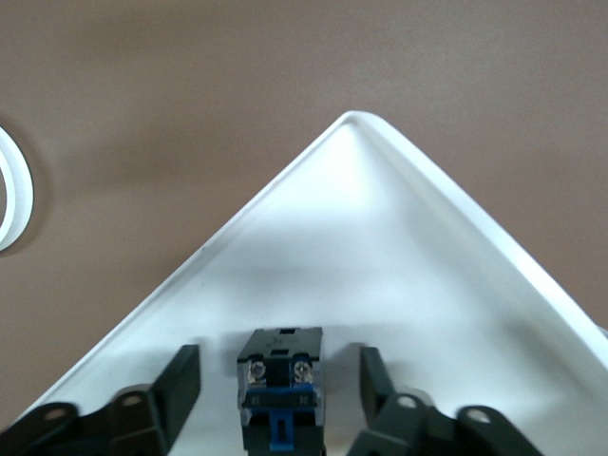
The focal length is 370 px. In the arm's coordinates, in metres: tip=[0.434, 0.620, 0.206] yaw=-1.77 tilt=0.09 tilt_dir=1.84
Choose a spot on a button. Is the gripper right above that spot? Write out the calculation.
Button: at (280, 393)
Where the gripper would land: (282, 363)
Gap right in the image: about 0.004 m
Gap up in the image: about 0.009 m (as if seen from straight overhead; perspective puts the point's pixel below the landing spot)
Image right, in the arm's axes = (cos(yaw), sin(yaw)) = (cos(-1.77), sin(-1.77)) = (-0.198, -0.980)
Image up, in the arm's axes = (-sin(yaw), cos(yaw)) = (0.980, -0.198)
Move = gap right * image right + gap up * image up = 0.004 * (-0.198, -0.980) + 0.009 * (0.980, -0.198) = (0.008, -0.006) m
New position = tip + move = (0.434, 0.620) + (0.008, -0.006) = (0.442, 0.614) m
Distance to move = sqrt(0.008^2 + (-0.006)^2) = 0.010 m
Lined up (within 0.02 m)? 0.010 < 0.02, so yes
